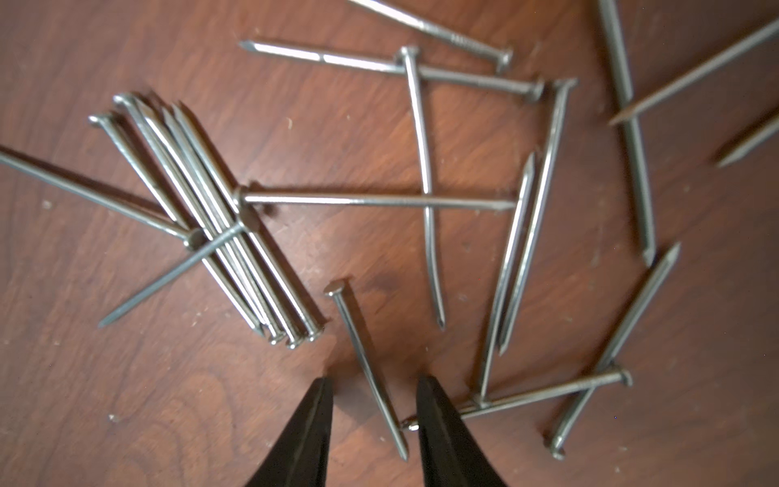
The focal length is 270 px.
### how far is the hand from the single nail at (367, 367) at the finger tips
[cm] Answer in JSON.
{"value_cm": 1.2}

